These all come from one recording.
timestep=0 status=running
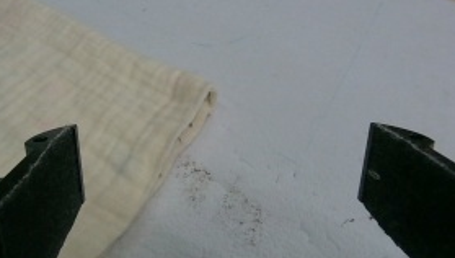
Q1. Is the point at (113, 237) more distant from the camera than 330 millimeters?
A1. nope

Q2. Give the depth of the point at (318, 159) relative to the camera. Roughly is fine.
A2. 192 millimeters

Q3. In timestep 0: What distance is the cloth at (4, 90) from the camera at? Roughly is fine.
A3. 186 millimeters

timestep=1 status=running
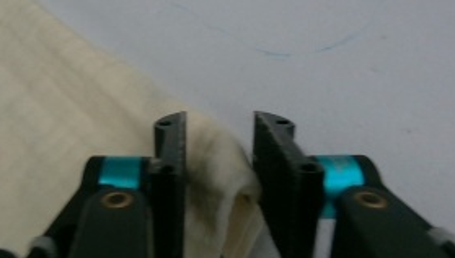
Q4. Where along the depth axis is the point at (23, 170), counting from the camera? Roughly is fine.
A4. 95 millimeters

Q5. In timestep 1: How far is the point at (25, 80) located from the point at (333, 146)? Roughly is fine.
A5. 105 millimeters

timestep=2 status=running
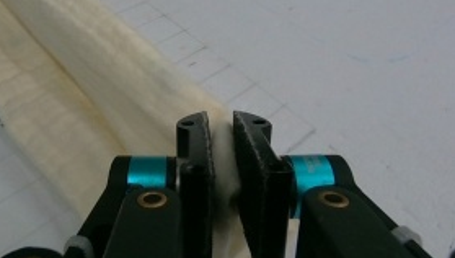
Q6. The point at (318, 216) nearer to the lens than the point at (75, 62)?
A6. yep

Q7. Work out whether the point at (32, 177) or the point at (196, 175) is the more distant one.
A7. the point at (32, 177)

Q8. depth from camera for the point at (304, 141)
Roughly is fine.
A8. 174 millimeters

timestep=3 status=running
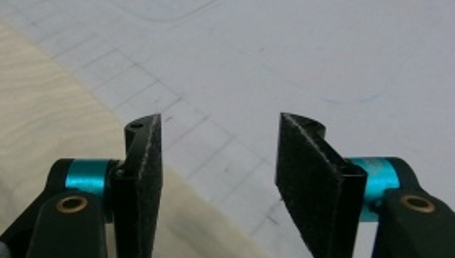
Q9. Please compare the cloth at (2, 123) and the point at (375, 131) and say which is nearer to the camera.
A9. the cloth at (2, 123)

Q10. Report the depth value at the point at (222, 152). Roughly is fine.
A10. 184 millimeters

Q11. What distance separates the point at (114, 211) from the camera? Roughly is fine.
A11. 69 millimeters

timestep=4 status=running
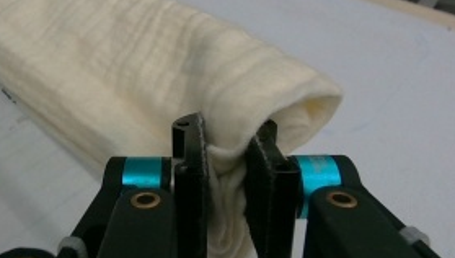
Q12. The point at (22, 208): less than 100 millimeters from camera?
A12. nope

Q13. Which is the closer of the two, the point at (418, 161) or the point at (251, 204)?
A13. the point at (251, 204)

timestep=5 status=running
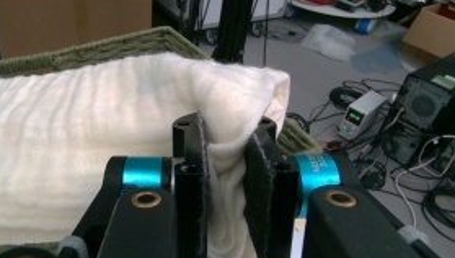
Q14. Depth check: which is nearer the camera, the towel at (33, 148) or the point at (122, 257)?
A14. the point at (122, 257)

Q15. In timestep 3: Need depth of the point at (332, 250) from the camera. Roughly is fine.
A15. 78 millimeters

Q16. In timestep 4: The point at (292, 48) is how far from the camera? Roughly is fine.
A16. 327 millimeters

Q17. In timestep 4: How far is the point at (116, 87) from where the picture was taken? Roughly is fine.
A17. 117 millimeters

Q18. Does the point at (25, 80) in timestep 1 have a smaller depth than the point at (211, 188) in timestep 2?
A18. nope

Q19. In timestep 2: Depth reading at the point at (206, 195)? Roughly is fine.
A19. 75 millimeters

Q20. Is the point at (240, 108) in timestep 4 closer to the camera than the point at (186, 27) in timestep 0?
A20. yep

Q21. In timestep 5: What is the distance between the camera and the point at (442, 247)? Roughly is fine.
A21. 1245 millimeters

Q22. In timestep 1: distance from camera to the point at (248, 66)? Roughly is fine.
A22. 132 millimeters

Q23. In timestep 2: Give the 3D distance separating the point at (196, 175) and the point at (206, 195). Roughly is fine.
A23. 5 millimeters

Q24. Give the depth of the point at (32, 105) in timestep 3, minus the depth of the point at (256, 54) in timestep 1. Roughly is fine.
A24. 41 millimeters

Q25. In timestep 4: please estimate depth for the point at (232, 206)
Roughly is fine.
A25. 96 millimeters

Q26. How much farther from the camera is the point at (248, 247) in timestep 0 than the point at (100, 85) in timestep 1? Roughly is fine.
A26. 49 millimeters

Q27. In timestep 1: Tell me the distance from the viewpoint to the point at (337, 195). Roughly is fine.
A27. 75 millimeters

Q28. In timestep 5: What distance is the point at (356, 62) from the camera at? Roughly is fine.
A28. 2271 millimeters

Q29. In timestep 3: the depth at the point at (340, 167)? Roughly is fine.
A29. 78 millimeters

